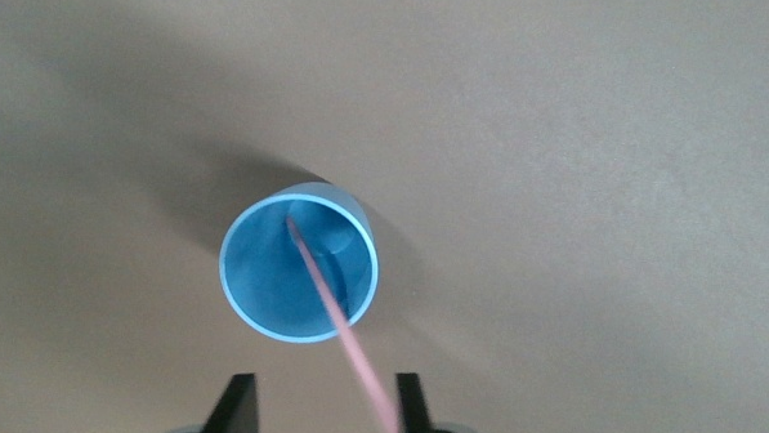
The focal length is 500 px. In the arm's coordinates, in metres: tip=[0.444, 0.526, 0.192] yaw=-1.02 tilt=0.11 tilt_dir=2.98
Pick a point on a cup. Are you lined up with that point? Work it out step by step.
Cup: at (269, 289)
Spot straight below the gripper: (359, 251)
Gap right in the image ≈ -0.050 m
Gap up in the image ≈ -0.008 m
Image right, in the arm's axes = (cos(yaw), sin(yaw)) = (cos(-1.02), sin(-1.02)) = (0.523, -0.852)
Image up, in the arm's axes = (-sin(yaw), cos(yaw)) = (0.852, 0.523)
Move = gap right × image right + gap up × image up = -0.050 × (0.523, -0.852) + (-0.008) × (0.852, 0.523) = (-0.033, 0.038) m
Target = tip + move = (0.444, 0.526) + (-0.033, 0.038) = (0.411, 0.564) m
Length of the move = √((-0.033)² + 0.038²) = 0.050 m
Lined up (within 0.02 m)? 0.050 ≥ 0.02, so no
